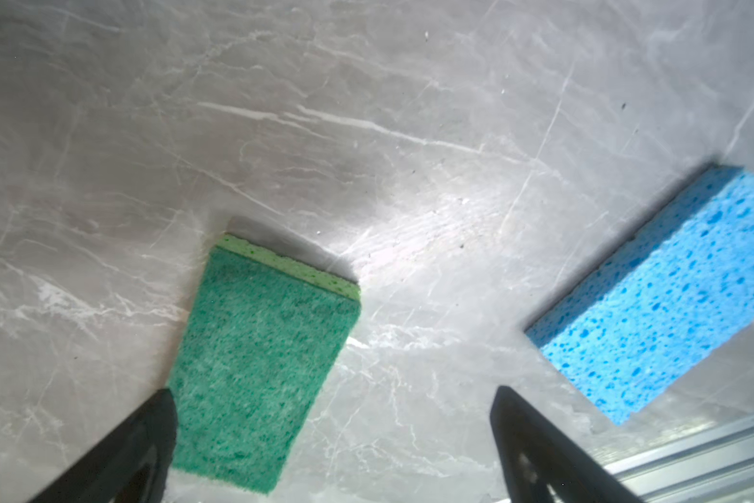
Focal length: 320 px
How much distance separates the camera from the green sponge at 274,316?
145 mm

The green sponge at 274,316 — how wide is it in reality?
68 mm

Give an estimate of the overall length of the green sponge at 274,316.
117 mm

depth of the blue sponge at 714,260
156 mm

how far away is the blue sponge at 714,260 from the green sponge at 274,316
212 mm

